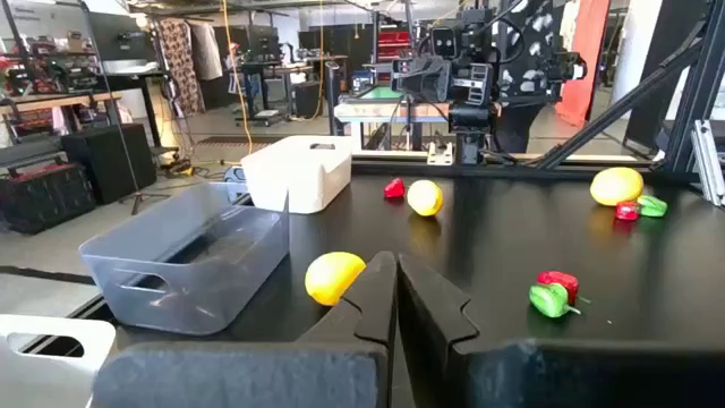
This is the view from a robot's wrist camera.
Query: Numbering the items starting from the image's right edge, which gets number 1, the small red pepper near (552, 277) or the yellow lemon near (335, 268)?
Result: The small red pepper
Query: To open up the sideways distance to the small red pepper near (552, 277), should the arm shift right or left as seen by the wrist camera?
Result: Left
